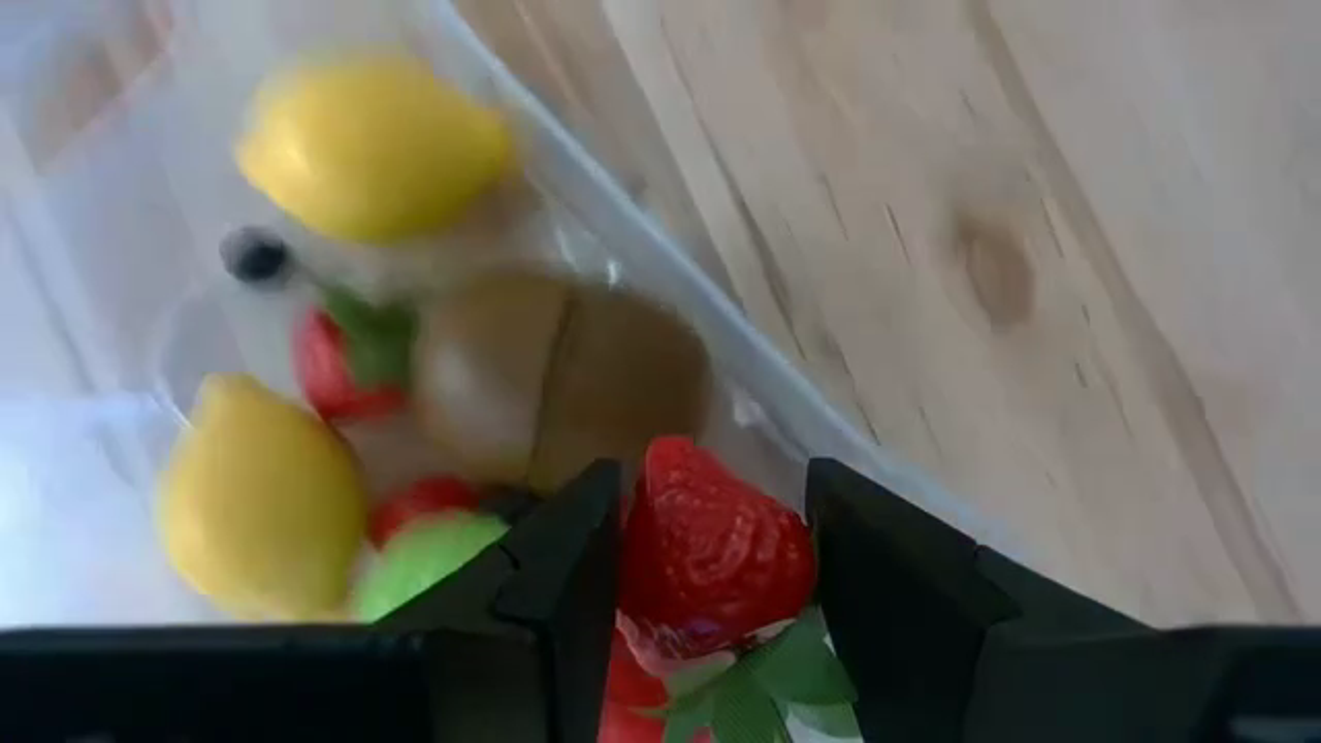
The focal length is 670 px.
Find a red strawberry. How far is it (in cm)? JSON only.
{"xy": [717, 560], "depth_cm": 9.0}
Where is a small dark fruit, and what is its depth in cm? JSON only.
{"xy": [254, 250], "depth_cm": 17.5}
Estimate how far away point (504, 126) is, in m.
0.154
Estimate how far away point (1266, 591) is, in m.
0.172
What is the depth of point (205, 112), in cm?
18.3
